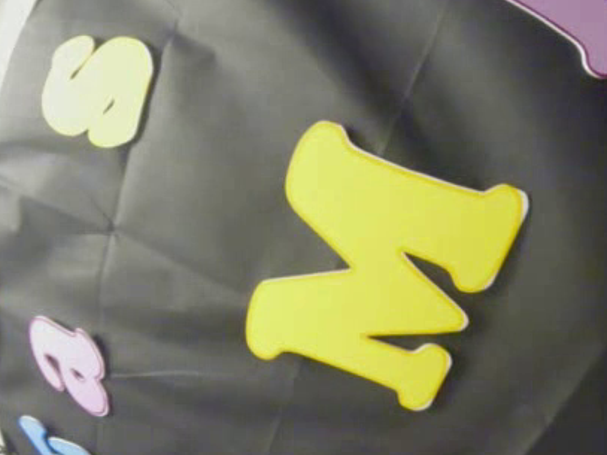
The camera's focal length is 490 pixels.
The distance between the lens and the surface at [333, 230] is 57.2 centimetres.
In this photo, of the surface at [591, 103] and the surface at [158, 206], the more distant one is the surface at [158, 206].
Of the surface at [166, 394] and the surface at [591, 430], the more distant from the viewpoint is the surface at [166, 394].
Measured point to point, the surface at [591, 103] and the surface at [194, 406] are 71.7 centimetres apart.
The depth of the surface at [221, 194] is 62.6 centimetres.
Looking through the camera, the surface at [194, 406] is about 67.2 centimetres away.
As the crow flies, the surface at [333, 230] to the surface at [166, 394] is 39.5 centimetres.
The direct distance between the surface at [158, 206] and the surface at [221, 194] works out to 10.7 centimetres.
